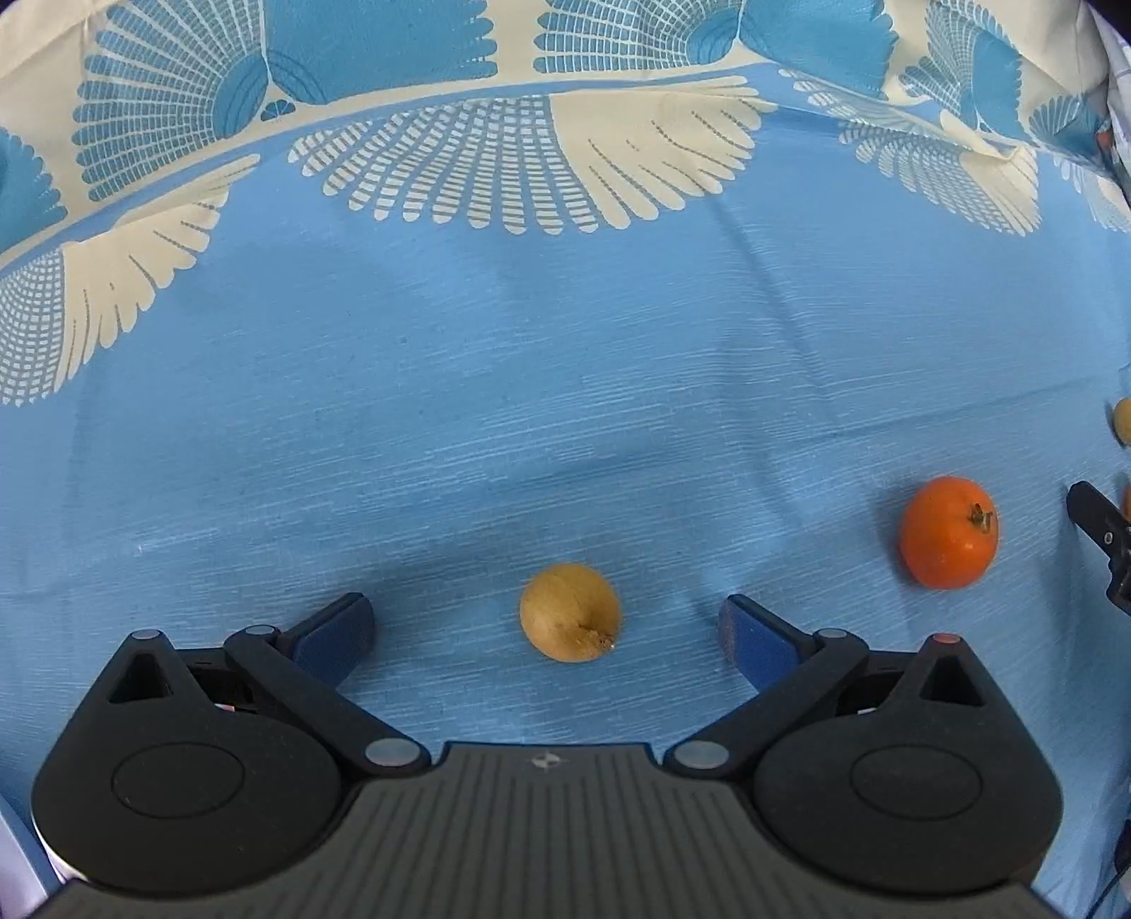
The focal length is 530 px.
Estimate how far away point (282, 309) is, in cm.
18.5
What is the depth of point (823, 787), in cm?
4.9
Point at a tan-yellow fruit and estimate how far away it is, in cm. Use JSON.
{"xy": [569, 611], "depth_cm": 12.7}
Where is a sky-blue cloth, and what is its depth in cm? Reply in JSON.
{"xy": [494, 395], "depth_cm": 16.8}
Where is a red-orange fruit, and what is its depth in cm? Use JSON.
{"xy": [948, 531], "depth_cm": 12.8}
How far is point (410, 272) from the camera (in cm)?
18.8
